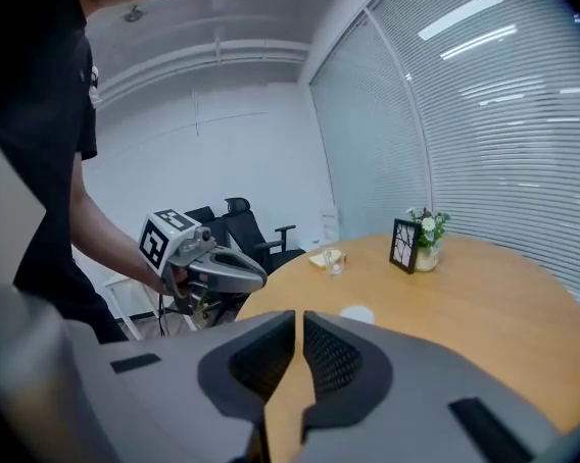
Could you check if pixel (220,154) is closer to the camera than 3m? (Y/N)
Y
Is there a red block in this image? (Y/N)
N
